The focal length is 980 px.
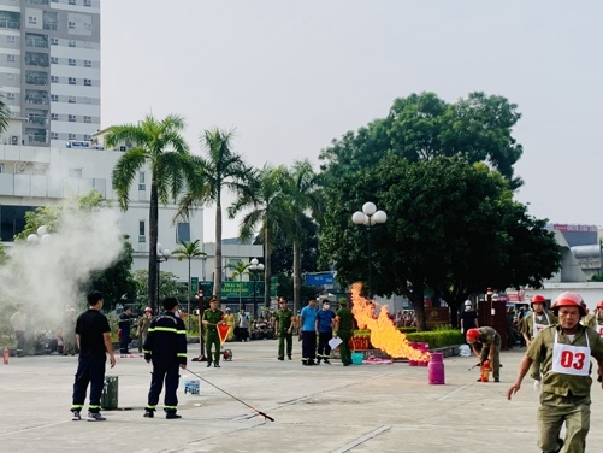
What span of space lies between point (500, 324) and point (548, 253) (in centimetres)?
1492

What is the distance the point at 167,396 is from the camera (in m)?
13.0

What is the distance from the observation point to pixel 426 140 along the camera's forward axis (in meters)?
77.1

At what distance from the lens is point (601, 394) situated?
17550mm

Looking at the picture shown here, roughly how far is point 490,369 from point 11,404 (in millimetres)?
10170

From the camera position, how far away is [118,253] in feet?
140

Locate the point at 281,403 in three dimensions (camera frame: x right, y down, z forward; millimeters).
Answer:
(-321, 2739, 15254)

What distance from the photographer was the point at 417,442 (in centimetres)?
1073

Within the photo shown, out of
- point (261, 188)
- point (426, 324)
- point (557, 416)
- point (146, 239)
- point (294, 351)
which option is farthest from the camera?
point (146, 239)

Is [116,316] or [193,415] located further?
[116,316]

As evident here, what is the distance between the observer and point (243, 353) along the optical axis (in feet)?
108

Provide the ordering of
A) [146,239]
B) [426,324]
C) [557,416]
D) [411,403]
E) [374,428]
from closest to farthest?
1. [557,416]
2. [374,428]
3. [411,403]
4. [426,324]
5. [146,239]

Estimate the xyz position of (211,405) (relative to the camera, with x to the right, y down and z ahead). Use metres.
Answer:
(-1.37, 2.72, 14.87)

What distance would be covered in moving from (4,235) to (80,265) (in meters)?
25.4

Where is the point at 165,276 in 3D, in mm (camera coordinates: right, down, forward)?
(-9149, 3360, 65680)

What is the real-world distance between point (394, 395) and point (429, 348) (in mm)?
12534

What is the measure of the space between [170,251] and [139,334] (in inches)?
1624

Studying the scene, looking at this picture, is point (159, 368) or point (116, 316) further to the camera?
point (116, 316)

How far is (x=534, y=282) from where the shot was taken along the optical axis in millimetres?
47499

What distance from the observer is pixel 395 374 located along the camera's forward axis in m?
22.3

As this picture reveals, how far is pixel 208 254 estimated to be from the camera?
77813 mm

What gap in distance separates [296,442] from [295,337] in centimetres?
3496

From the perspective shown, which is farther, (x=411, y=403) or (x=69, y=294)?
(x=69, y=294)
